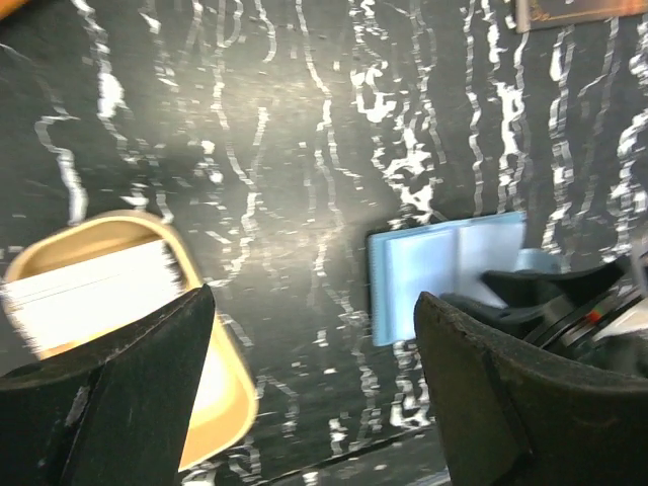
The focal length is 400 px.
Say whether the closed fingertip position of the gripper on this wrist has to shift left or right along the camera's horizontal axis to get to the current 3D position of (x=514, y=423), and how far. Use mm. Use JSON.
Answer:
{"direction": "right", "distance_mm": 38}

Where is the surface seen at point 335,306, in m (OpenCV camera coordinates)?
(0.016, 0.052, 0.344)

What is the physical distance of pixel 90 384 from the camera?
7.1cm

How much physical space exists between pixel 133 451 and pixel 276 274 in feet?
0.770

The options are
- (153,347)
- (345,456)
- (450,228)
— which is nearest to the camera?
(153,347)

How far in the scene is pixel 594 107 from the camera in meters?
0.380

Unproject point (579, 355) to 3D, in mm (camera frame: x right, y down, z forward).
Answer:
(159, 67, 237)

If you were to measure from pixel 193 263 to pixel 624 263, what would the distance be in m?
0.306

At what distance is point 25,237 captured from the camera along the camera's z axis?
25.9cm

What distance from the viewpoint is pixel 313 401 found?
362 mm

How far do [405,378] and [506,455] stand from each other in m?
0.331

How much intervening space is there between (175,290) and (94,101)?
0.132m

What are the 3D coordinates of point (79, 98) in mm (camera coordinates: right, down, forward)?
(-150, -93, 249)

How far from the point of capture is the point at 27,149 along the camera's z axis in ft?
0.811

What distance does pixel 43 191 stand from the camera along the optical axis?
25.5 centimetres

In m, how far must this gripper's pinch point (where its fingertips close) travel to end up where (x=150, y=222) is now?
0.138

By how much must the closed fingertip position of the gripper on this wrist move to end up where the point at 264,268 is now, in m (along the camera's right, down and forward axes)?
(-0.039, -0.001, 0.166)

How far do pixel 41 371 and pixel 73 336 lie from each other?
18.0cm

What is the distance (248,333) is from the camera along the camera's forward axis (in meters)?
0.325

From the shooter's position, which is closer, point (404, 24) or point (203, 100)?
point (203, 100)

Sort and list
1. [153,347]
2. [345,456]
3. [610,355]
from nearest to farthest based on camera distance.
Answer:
[153,347] < [610,355] < [345,456]

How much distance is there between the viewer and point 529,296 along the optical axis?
1.098ft

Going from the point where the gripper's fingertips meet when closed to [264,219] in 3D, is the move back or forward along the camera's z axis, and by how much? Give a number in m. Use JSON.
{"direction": "forward", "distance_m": 0.156}

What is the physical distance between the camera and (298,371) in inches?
13.73

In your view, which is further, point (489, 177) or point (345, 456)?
point (345, 456)

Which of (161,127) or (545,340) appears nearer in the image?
(545,340)

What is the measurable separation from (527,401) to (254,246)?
0.843ft
